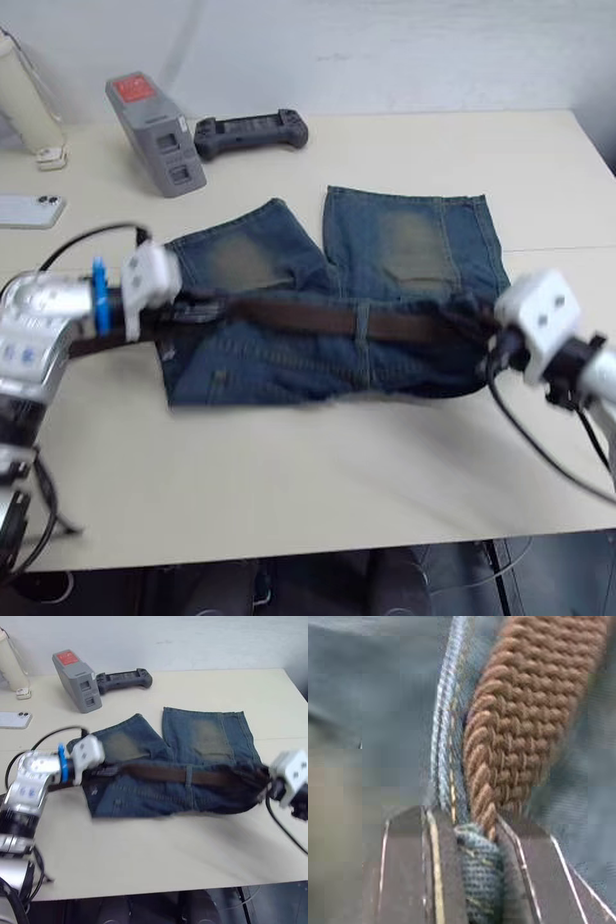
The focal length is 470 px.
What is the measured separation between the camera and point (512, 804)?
10.0cm

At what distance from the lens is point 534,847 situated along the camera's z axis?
72 mm

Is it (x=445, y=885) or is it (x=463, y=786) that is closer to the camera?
(x=445, y=885)

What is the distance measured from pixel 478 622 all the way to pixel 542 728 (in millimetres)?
35

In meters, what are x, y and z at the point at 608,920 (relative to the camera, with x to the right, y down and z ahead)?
(0.020, 0.021, 0.063)

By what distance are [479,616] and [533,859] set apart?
7.7 cm

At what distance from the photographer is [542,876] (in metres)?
0.067

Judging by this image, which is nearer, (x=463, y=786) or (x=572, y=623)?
(x=463, y=786)

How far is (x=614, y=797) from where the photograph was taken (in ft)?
0.425

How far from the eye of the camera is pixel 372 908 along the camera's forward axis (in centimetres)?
6.0

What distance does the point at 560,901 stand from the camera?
6.4cm

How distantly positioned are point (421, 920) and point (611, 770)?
0.302 feet

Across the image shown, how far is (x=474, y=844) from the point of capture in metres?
0.077

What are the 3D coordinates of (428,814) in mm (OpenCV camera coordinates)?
(-6, 8, 80)

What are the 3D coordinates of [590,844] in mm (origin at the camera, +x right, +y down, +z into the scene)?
(34, 20, 122)

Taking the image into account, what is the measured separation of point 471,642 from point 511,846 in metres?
0.062

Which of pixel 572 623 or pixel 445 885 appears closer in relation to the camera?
pixel 445 885

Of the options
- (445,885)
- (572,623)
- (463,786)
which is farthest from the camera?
(572,623)

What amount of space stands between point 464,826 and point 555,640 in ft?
0.197

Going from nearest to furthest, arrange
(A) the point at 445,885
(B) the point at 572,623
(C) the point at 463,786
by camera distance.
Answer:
1. (A) the point at 445,885
2. (C) the point at 463,786
3. (B) the point at 572,623

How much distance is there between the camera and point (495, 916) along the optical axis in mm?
72

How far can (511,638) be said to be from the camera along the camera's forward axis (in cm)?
11.1
